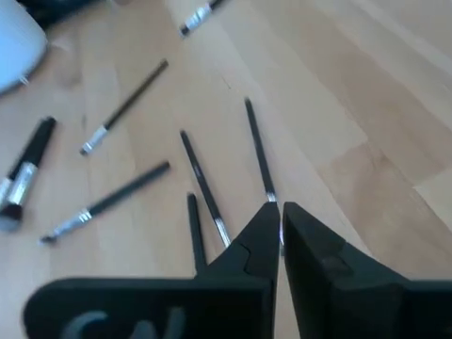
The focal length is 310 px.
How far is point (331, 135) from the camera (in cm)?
24.3
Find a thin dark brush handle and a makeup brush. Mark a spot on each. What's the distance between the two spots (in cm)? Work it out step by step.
Thin dark brush handle: pixel (146, 178), depth ≈ 27.2 cm
Makeup brush: pixel (89, 212), depth ≈ 27.1 cm
Gap across the image ≈ 5.9 cm
Depth gap = 27.2 - 27.1 = 0.1 cm
Distance = √(gap across the image² + depth gap²) = √(5.9² + 0.1²) = 5.9 cm
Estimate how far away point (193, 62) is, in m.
0.346
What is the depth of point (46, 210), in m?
0.297
